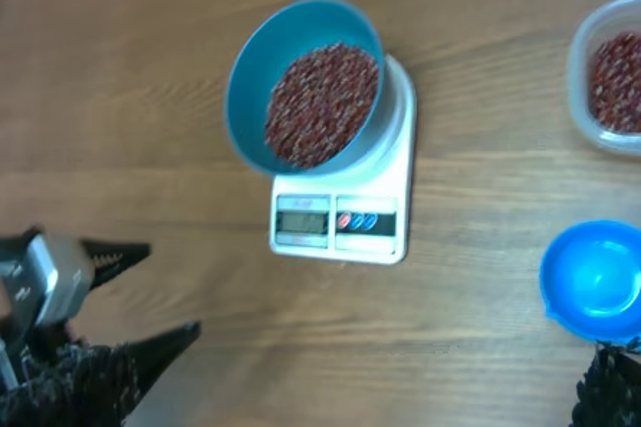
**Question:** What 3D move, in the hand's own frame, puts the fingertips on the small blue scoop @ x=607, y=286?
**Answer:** 185 mm to the right / 136 mm down / 225 mm forward

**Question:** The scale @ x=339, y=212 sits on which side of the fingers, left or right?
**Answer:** Left

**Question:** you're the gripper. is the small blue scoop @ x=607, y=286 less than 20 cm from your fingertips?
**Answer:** Nope

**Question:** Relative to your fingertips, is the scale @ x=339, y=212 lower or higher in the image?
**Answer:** Higher

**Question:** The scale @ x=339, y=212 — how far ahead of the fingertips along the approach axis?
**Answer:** Approx. 352 mm

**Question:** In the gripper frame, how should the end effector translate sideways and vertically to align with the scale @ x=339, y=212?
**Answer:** 25 mm to the left / 135 mm down

